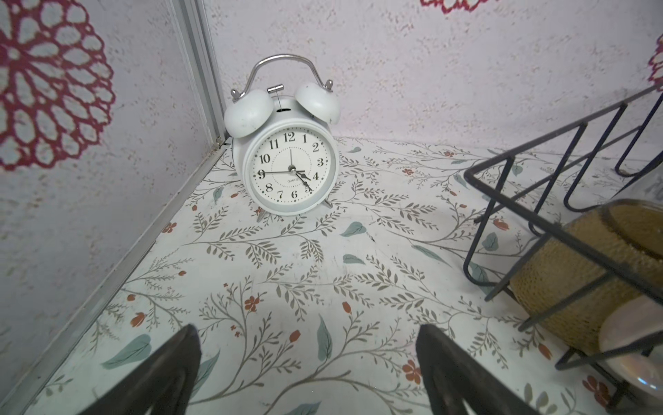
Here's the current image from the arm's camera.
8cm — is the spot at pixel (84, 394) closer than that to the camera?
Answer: Nope.
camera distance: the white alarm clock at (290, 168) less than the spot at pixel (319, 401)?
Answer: Nope.
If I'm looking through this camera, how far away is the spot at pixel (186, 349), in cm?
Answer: 8.5cm.
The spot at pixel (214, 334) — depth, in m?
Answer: 0.188m.
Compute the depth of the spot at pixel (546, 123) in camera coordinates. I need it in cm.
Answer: 37.5cm.
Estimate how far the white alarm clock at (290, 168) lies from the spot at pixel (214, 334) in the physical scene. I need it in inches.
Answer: 6.0in.
